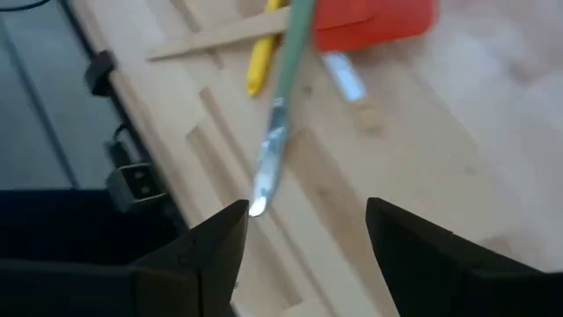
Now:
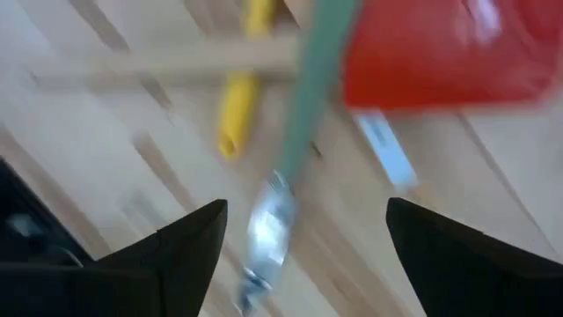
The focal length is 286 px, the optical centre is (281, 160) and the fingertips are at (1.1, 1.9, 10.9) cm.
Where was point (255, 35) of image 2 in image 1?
[269, 12]
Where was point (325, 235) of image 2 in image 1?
[312, 150]
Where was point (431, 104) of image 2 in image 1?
[372, 40]
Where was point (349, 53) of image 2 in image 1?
[315, 8]
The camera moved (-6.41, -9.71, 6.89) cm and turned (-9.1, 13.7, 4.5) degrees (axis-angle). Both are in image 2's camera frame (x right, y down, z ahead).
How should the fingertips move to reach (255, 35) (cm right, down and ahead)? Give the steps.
Match in image 1: (269, 12)
Lens distortion: small
Corrected for the turn = (269, 12) rotated by (9.1, -13.7, -4.5) degrees = (177, -56)
Parallax in y = -56 − 35 = -91 px
Pixels from centre = -56 − 160 = -216 px
Depth = (focal length × move down − pixels from centre × move ahead) / parallax = (286 × (-9.71) − (-216) × 6.89) / (-91) = (-2777.06 − (-1488.24)) / (-91) = -1288.82 / (-91) = 14.2 cm
Right of the camera = (x − centre x) × depth / focal length = (255 − 281) × 14.2 / 286 = -1.3 cm
Down from the camera = (y − centre y) × depth / focal length = (35 − 160) × 14.2 / 286 = -6.2 cm
From the fingertips = (right, down, depth) − fingertips = (-1.3, -6.2, 14.2) − (1.1, 1.9, 10.9) = (-2.4, -8.1, 3.3) cm
Between the fingers? no
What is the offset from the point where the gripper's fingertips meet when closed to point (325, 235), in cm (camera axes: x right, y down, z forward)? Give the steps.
Match in image 1: (312, 150)
Lens distortion: small
Corrected for the turn = (312, 150) rotated by (9.1, -13.7, -4.5) degrees = (240, 104)
Parallax in y = 104 − 235 = -131 px
Pixels from centre = 104 − 160 = -56 px
Depth = (focal length × move down − pixels from centre × move ahead) / parallax = (286 × (-9.71) − (-56) × 6.89) / (-131) = (-2777.06 − (-385.84)) / (-131) = -2391.22 / (-131) = 18.3 cm
Right of the camera = (x − centre x) × depth / focal length = (325 − 281) × 18.3 / 286 = 2.8 cm
Down from the camera = (y − centre y) × depth / focal length = (235 − 160) × 18.3 / 286 = 4.8 cm
From the fingertips = (right, down, depth) − fingertips = (2.8, 4.8, 18.3) − (1.1, 1.9, 10.9) = (1.7, 2.9, 7.4) cm
Between the fingers? no
